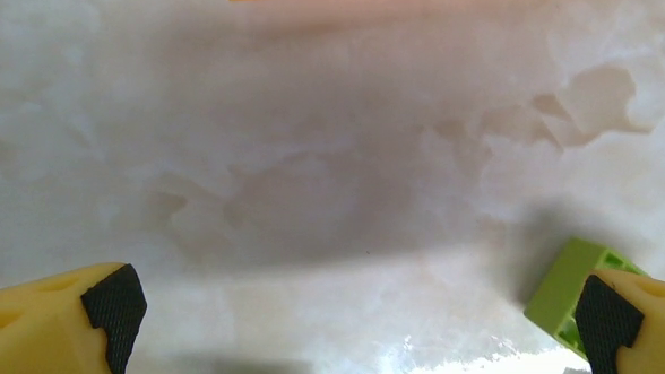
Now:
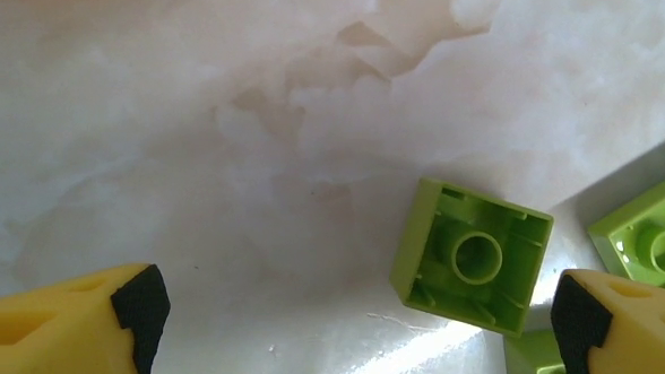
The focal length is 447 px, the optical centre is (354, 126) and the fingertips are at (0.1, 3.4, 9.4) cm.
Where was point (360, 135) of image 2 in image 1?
[528, 185]
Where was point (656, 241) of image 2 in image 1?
out of view
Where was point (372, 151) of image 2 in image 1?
[534, 202]
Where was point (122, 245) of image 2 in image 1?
[315, 216]
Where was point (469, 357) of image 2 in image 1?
out of view
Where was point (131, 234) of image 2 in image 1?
[325, 209]
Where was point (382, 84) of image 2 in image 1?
[556, 150]
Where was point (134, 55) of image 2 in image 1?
[371, 64]
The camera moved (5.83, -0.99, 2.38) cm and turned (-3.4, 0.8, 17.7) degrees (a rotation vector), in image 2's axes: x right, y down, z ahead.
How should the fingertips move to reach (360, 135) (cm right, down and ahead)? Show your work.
Match in image 1: (528, 185)
Lens distortion: small
Without the rotation = (528, 185) rotated by (3.4, -0.8, -17.7) degrees = (526, 104)
Parallax in x = 526 - 360 = 166 px
Pixels from centre = 526 - 354 = 172 px
Depth = (focal length · move right - pixels from centre · move ahead) / parallax = (447 · 5.83 - 172 · 2.38) / 166 = (2606.01 - 409.36) / 166 = 2196.65 / 166 = 13.2 cm
Right of the camera = (x - centre x) · depth / focal length = (360 - 354) · 13.2 / 447 = 0.2 cm
Down from the camera = (y - centre y) · depth / focal length = (135 - 126) · 13.2 / 447 = 0.3 cm
From the fingertips = (right, down, depth) - fingertips = (0.2, 0.3, 13.2) - (0.1, 3.4, 9.4) = (0.1, -3.1, 3.8) cm
Between the fingers? no
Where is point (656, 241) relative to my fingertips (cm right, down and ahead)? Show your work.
Match in image 1: out of view, so can't triangulate
Estimated depth ≈ 12.7 cm
Right of the camera = (x - centre x) · depth / focal length = (656 - 354) · 12.7 / 447 = 8.6 cm
Down from the camera = (y - centre y) · depth / focal length = (241 - 126) · 12.7 / 447 = 3.3 cm
From the fingertips = (right, down, depth) - fingertips = (8.6, 3.3, 12.7) - (0.1, 3.4, 9.4) = (8.5, -0.1, 3.3) cm
Between the fingers? no
